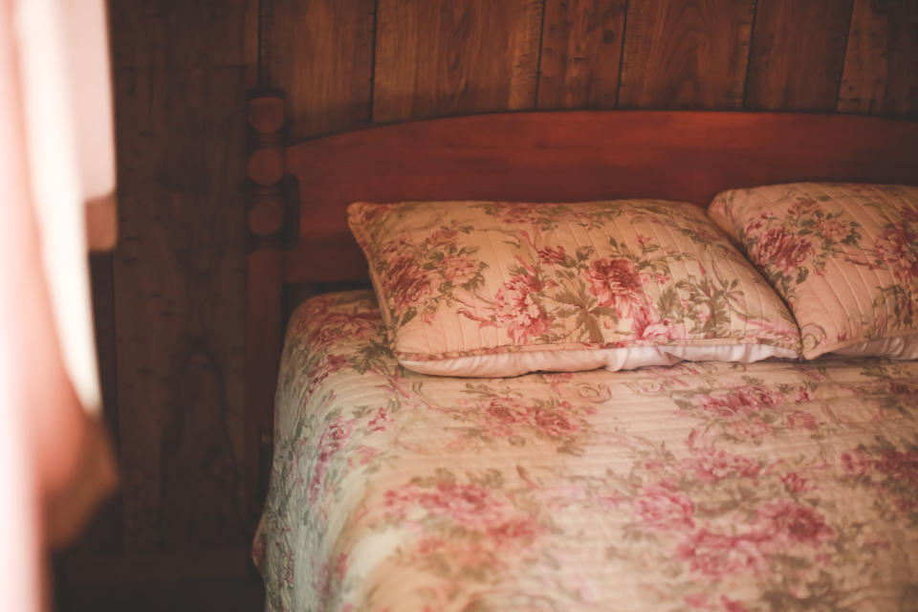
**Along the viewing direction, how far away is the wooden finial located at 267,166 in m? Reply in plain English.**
Roughly 2.35m.

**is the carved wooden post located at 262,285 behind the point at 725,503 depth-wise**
yes

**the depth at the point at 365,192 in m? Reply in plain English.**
Maybe 2.43m.

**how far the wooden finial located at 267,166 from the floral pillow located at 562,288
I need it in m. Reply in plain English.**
Roughly 0.56m in a straight line.

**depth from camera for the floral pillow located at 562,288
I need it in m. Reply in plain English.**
2.19m from the camera.

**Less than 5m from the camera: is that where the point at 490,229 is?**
yes

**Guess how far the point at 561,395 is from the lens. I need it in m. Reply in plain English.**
Its depth is about 2.13m.

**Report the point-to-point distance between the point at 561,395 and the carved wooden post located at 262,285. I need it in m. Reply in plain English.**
That's roughly 0.62m.

